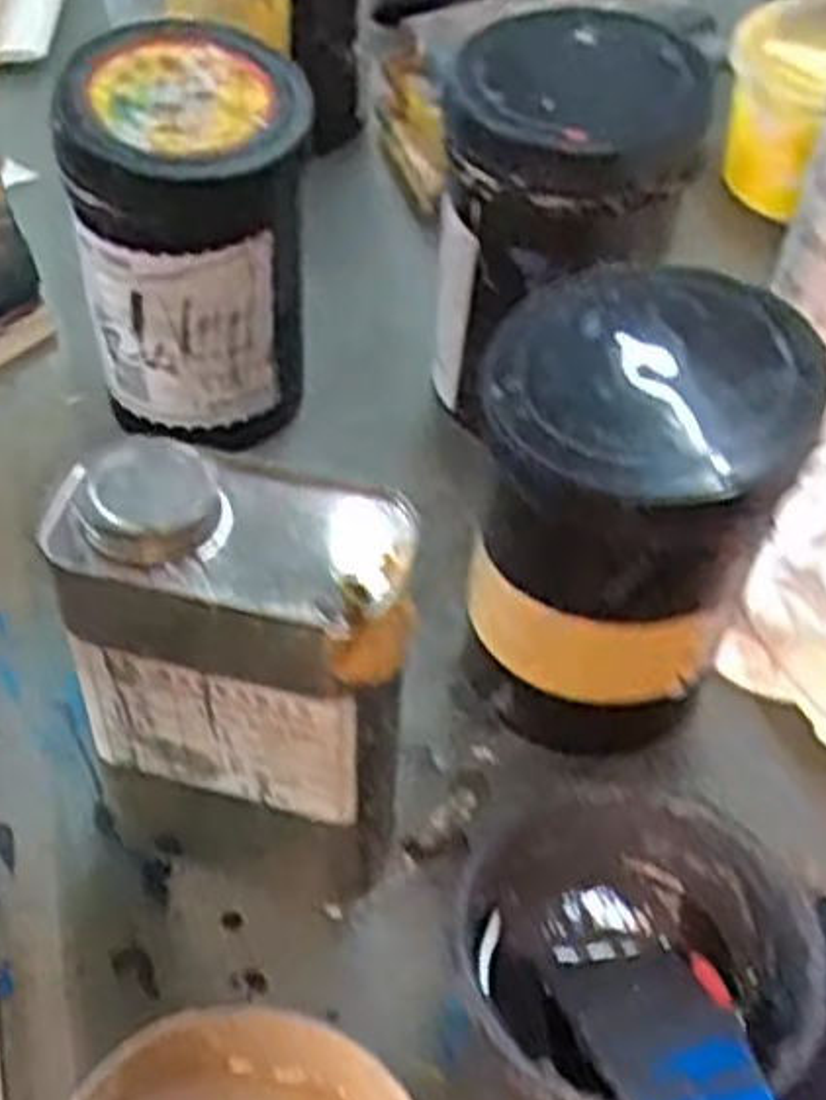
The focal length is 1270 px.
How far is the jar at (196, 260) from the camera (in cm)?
59.7
